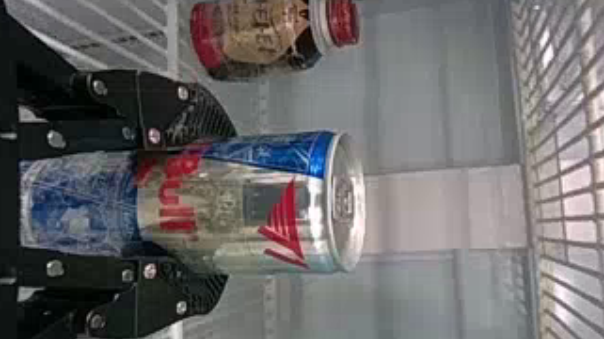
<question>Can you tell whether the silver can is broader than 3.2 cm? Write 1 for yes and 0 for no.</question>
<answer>1</answer>
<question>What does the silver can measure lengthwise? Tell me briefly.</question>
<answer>close to 7.9 cm</answer>
